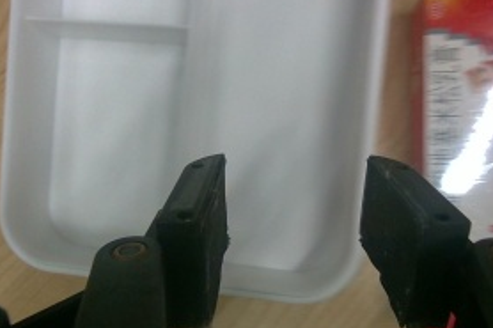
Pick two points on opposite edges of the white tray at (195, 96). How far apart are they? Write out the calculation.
Actual size ≈ 17.3 cm
Edges: (5, 111), (373, 134)
Apparent size = √((373 − 5)² + (134 − 111)²) = 369 px
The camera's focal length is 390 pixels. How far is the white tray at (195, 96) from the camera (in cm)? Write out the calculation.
Depth = focal length × actual size / apparent size = 390 × 17.3 / 369 = 18.3 cm
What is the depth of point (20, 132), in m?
0.19
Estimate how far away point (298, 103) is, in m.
0.18
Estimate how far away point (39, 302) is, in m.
0.20
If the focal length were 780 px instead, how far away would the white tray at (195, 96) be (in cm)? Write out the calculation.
Depth = focal length × actual size / apparent size = 780 × 17.3 / 369 = 36.6 cm
